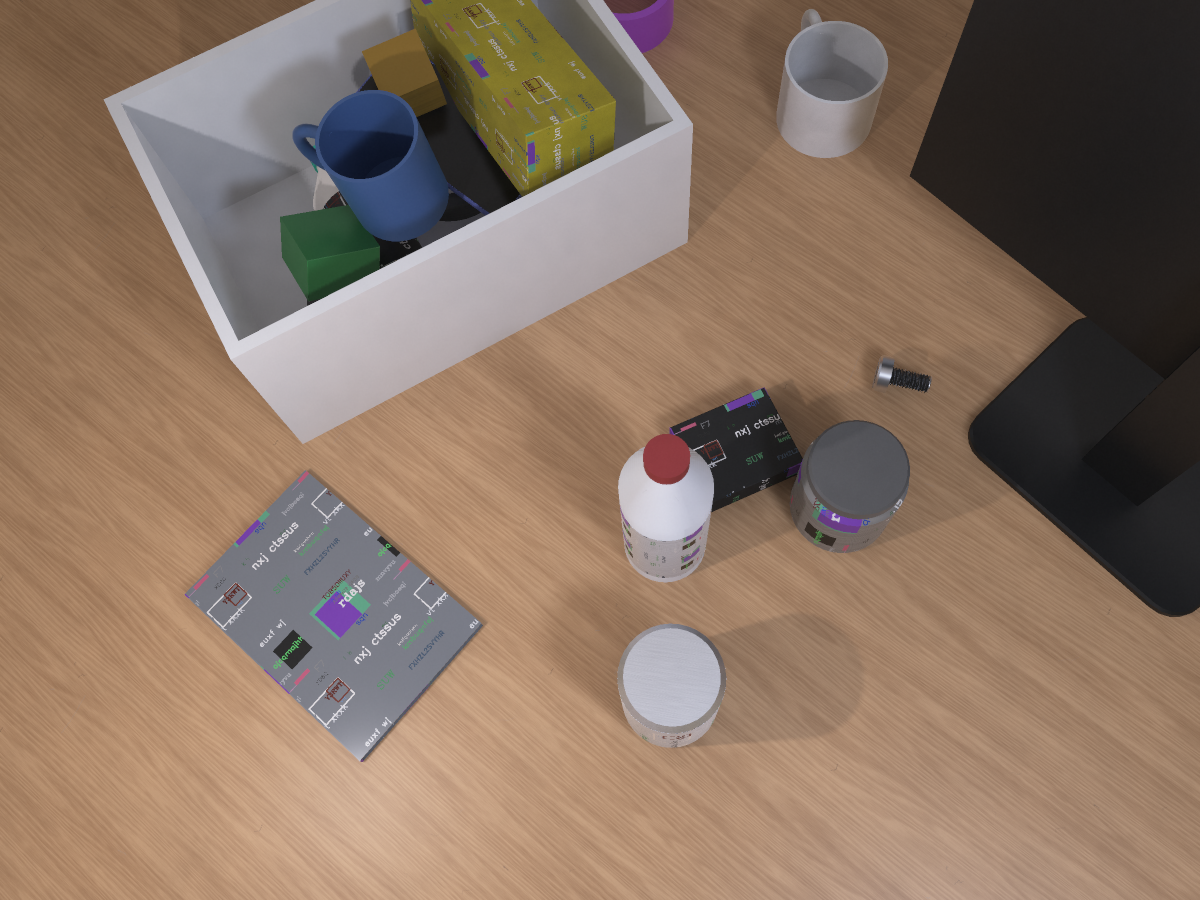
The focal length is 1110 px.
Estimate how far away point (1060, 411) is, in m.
0.908
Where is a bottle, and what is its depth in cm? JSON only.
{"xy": [665, 508], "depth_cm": 73.5}
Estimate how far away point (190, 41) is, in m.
1.098
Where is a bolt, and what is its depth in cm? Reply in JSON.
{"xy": [898, 377], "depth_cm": 91.5}
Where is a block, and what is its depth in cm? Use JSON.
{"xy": [327, 250], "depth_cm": 86.1}
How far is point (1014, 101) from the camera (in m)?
0.714
